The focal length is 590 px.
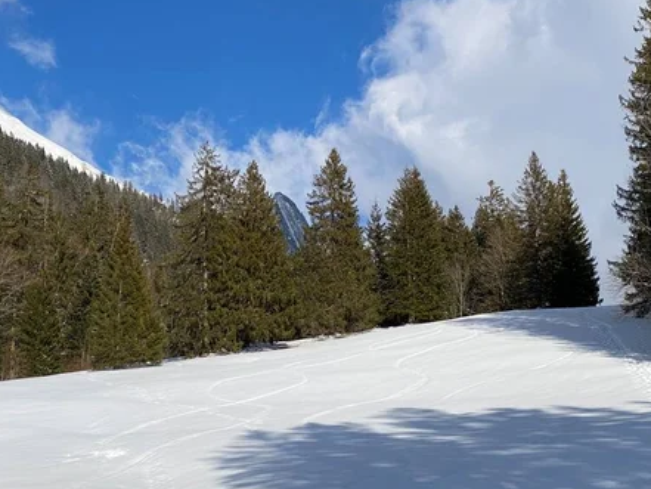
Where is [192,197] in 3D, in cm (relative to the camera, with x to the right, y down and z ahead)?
(-852, -302, 3773)

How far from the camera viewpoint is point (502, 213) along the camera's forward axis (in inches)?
2724

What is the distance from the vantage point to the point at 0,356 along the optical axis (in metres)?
39.0

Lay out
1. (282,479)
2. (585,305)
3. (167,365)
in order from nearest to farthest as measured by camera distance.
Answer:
1. (282,479)
2. (167,365)
3. (585,305)

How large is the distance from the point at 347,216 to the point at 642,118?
24.3m

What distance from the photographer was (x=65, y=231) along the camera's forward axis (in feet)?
156

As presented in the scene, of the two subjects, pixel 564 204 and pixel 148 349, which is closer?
pixel 148 349

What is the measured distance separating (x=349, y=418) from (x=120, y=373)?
62.1 ft

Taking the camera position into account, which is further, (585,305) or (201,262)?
(585,305)

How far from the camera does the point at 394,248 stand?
49.2 m

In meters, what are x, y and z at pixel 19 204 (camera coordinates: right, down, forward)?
(-25.76, -3.36, 48.95)

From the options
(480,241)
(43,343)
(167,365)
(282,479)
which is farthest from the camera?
(480,241)

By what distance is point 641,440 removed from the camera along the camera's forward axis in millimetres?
9856

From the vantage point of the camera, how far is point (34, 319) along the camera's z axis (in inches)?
1533

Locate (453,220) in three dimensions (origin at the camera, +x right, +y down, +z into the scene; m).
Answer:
(14.09, -2.57, 66.12)

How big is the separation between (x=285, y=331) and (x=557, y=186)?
33091 millimetres

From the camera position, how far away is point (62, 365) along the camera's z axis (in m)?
41.8

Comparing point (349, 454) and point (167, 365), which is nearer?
point (349, 454)

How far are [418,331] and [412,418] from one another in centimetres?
2160

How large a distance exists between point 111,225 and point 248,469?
150 feet

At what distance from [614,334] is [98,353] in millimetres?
27136

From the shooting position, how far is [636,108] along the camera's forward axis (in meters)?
27.5

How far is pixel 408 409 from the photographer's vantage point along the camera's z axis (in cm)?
1517
